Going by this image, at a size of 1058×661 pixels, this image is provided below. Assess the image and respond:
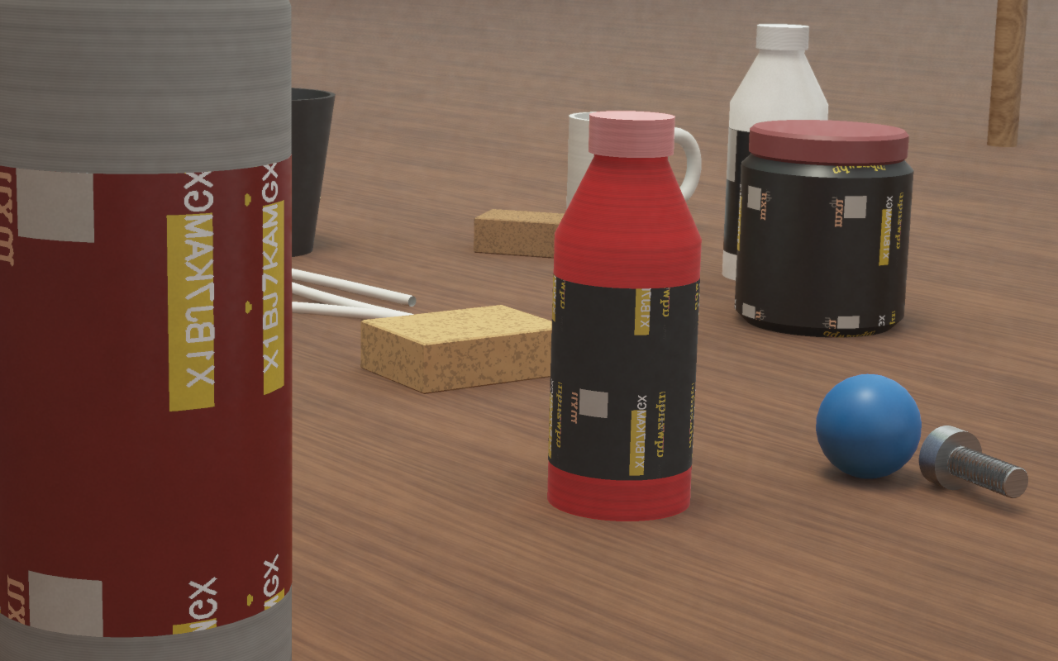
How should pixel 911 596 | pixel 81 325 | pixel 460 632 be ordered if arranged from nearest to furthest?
1. pixel 81 325
2. pixel 460 632
3. pixel 911 596

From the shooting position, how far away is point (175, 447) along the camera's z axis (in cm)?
45.7

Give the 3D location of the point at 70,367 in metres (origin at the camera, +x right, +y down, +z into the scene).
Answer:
(-0.105, 0.008, 0.451)

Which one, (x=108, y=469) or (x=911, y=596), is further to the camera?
(x=911, y=596)

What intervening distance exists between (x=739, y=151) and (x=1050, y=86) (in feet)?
5.009

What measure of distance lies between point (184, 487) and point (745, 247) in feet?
1.946

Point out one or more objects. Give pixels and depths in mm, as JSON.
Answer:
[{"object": "bottle", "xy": [624, 330], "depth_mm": 678}, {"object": "bolt", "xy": [967, 464], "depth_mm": 727}]

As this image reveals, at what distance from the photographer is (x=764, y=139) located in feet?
3.277

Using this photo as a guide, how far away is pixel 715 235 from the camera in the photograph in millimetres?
1307

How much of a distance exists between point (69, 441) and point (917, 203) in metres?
1.103

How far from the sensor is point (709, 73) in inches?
102.43

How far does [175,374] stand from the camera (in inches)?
17.87

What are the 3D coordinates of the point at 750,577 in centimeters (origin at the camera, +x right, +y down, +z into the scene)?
(7.2, 8.0, 63.8)

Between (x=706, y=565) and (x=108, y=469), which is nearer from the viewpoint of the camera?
(x=108, y=469)

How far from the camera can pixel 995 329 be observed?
40.65 inches

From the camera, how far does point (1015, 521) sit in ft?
2.310

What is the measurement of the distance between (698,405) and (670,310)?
183 millimetres

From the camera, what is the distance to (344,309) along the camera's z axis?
1.018 meters
